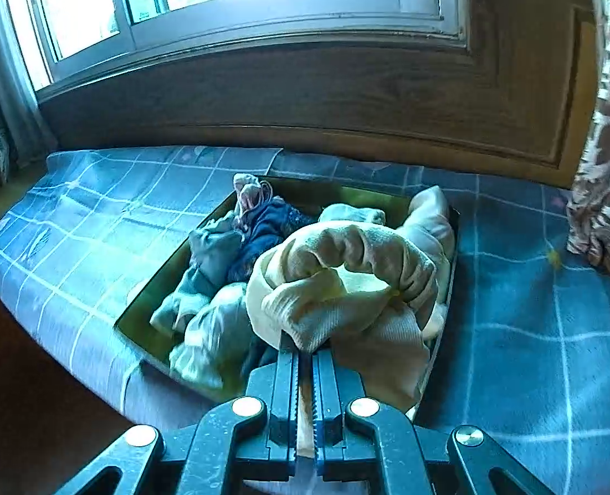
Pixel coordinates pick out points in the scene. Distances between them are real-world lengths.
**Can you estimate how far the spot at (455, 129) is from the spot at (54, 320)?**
approximately 25.2 in

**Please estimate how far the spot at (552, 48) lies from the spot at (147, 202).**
approximately 26.0 in

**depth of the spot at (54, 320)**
approximately 15.0 in

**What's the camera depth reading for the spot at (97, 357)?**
approximately 13.3 in

